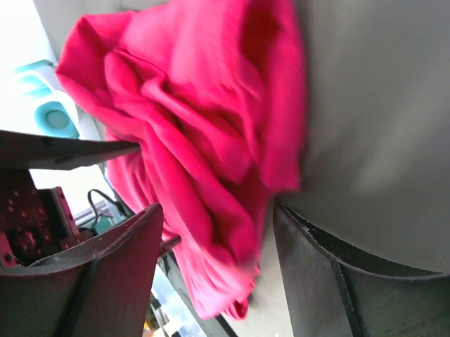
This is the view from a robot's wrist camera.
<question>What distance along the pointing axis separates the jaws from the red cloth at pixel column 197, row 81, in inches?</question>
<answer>1.0 inches</answer>
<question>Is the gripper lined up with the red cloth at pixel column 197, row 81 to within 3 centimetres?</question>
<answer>No</answer>
